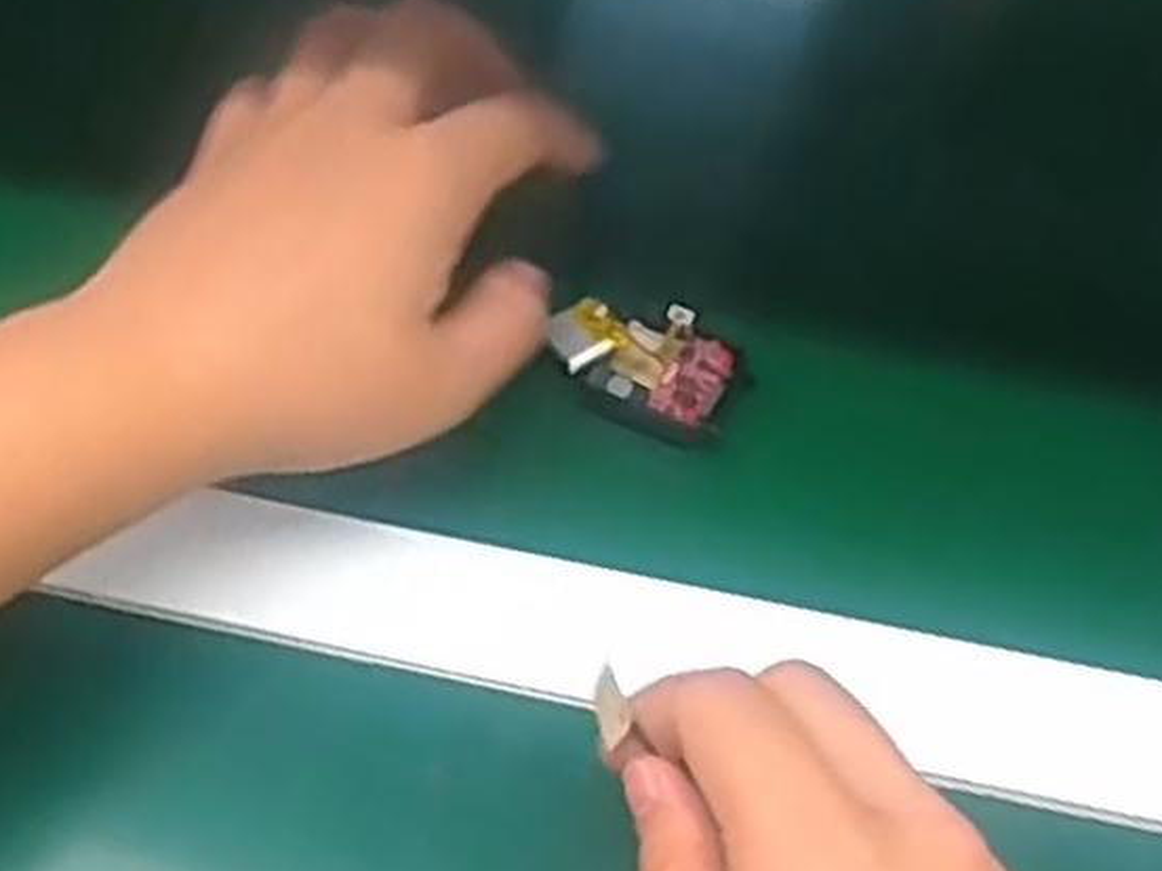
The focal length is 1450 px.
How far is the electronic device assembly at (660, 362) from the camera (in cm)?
40.5
